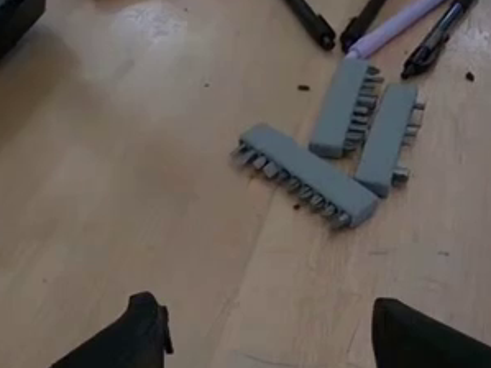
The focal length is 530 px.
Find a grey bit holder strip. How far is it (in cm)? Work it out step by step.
Location: (266, 151)
Endpoints: (294, 193), (317, 158)
Size in the image = √((317 − 294)² + (193 − 158)²) = 42 px
Physical size ≈ 2.1 cm
Depth = focal length × physical size ÷ size in the image = 530 × 2.1 ÷ 42 = 26.5 cm
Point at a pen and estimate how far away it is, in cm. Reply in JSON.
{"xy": [422, 58], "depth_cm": 32.3}
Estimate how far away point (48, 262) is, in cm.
26.1
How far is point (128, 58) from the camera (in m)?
0.375
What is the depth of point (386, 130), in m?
0.283
